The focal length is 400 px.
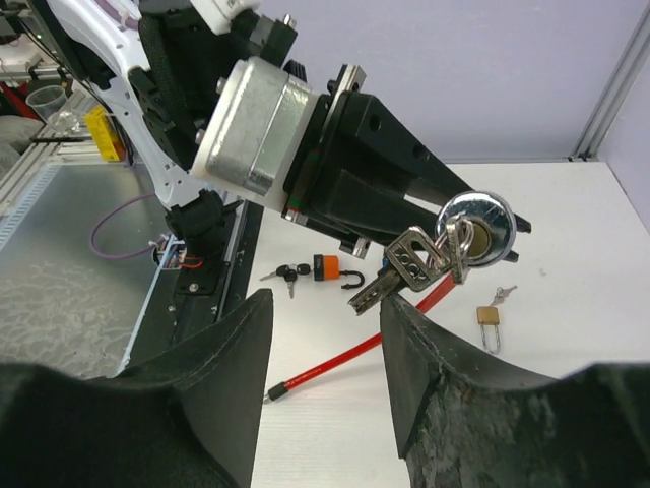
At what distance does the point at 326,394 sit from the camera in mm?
555

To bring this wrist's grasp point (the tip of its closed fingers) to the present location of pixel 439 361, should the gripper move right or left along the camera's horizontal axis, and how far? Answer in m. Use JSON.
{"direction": "right", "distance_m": 0.023}

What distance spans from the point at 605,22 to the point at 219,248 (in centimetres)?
77.5

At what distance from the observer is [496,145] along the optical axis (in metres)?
0.885

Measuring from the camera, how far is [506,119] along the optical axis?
32.74 inches

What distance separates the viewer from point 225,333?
9.8 cm

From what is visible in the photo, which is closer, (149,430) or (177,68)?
(149,430)

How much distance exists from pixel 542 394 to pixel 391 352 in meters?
0.081

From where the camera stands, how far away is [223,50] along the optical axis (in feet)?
0.667

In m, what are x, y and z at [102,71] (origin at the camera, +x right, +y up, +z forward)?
(-0.256, 0.200, 0.444)

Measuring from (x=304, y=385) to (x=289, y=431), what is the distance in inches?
2.51

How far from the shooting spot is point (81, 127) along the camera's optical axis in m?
1.025

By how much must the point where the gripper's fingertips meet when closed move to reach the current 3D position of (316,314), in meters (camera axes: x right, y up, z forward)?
(-0.019, -0.087, 0.487)

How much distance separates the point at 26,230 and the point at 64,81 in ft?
1.961

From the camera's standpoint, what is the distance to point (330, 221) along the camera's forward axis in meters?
0.201

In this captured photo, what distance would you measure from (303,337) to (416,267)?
1.639 feet

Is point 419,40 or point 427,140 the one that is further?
point 427,140

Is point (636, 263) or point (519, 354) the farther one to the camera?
point (636, 263)

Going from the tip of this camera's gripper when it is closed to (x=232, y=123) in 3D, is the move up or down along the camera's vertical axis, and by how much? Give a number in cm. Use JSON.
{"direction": "up", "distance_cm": 5.9}

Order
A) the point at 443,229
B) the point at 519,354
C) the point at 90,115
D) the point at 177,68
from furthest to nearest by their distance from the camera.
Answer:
the point at 90,115 > the point at 519,354 > the point at 177,68 > the point at 443,229

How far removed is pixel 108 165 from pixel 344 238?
0.870 metres

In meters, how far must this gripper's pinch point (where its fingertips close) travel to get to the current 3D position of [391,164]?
0.081

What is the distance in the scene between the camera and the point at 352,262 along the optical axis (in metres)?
0.696

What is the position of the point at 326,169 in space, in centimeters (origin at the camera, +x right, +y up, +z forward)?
(-0.1, 3.6, 18.3)

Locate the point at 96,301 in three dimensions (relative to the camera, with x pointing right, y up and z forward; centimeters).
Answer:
(-39.7, -9.1, 67.7)

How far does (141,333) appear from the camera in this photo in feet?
2.065

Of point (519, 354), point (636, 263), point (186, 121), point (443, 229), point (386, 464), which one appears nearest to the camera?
point (443, 229)
